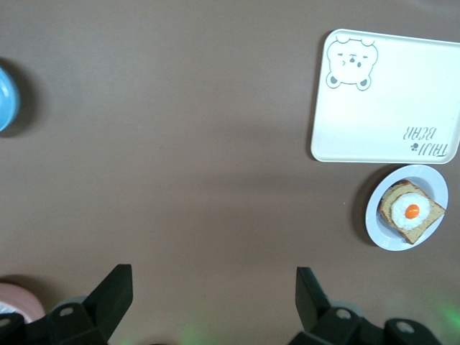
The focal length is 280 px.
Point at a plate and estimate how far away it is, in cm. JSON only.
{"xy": [424, 176], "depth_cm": 64.1}
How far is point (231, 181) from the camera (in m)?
0.593
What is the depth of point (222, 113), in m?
0.552
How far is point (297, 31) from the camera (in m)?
0.537
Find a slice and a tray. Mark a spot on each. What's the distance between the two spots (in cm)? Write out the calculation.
Slice: at (399, 194), depth ≈ 64.1 cm
Tray: at (389, 98), depth ≈ 60.5 cm
Gap in the image plane ≈ 21.6 cm
Depth gap = 64.1 − 60.5 = 3.6 cm
Straight-line distance = √(gap in the image plane² + depth gap²) = √(21.6² + 3.6²) = 21.9 cm
